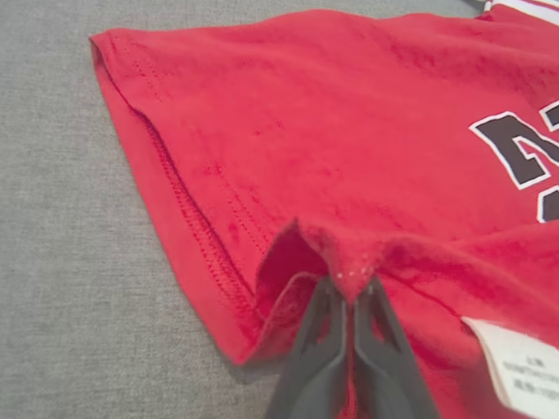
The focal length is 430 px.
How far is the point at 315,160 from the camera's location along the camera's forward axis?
19.7cm

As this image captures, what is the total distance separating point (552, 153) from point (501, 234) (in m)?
0.082

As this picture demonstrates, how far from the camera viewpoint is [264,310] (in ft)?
0.490

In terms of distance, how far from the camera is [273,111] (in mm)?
209

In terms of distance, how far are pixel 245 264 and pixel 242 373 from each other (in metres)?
0.039

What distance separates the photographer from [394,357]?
0.241ft

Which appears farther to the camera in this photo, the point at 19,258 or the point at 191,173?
the point at 191,173

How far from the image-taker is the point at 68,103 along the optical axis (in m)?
0.207

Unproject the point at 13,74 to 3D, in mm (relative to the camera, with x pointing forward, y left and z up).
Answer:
(215, 115, 59)

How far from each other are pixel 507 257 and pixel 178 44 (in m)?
0.180

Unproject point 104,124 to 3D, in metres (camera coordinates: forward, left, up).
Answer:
(0.202, 0.073, 0.035)

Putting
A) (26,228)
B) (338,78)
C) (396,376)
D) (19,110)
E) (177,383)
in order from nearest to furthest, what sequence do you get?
1. (396,376)
2. (177,383)
3. (26,228)
4. (19,110)
5. (338,78)

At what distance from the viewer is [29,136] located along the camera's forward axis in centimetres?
19.4

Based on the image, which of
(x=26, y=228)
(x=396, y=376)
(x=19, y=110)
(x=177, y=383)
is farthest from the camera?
(x=19, y=110)

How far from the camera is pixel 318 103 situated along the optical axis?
21.7 centimetres

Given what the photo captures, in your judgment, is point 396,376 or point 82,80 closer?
point 396,376

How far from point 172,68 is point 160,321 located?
12.2cm

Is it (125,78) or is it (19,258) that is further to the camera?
(125,78)

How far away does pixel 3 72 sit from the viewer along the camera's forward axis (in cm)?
21.5

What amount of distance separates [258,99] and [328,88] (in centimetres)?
3.7

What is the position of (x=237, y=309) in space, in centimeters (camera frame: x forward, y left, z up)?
(15.5, 1.5, -3.6)

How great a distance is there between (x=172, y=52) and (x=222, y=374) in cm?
15.1

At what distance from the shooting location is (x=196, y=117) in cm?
20.1
